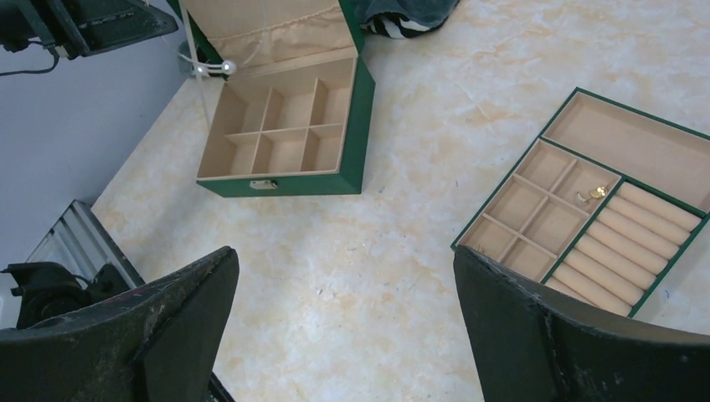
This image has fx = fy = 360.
- side-to-side offset of the tray seen at (636, 138) from fingertips
Measure in cm. Digits only. Use signs: + is right.
= 28.6
- The tray seen at (636, 138) — how far ahead of the fingertips along the approach axis, in cm? Digits only.
= 19.9
